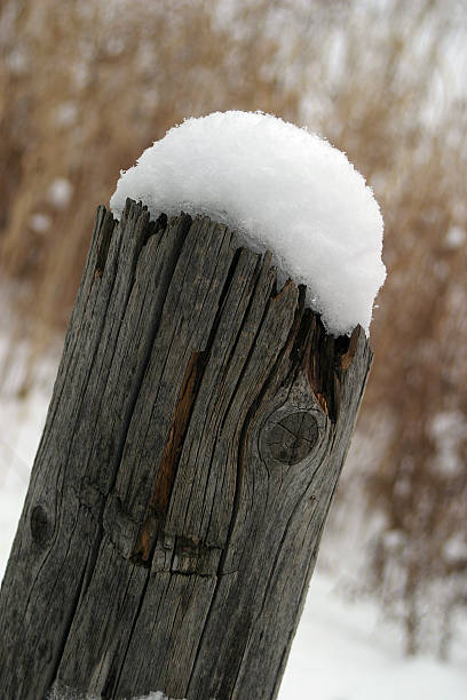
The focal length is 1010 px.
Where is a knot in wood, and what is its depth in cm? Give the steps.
Location: (292, 437)
Edge pixels: (274, 458), (311, 414)
Size in the image = √((311 − 274)² + (458 − 414)²) = 57 px
Physical size ≈ 2.9 cm
Depth = focal length × physical size ÷ size in the image = 1010 × 2.9 ÷ 57 = 51.4 cm
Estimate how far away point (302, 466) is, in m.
0.514
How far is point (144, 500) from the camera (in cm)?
50.6
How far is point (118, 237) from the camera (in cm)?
52.6
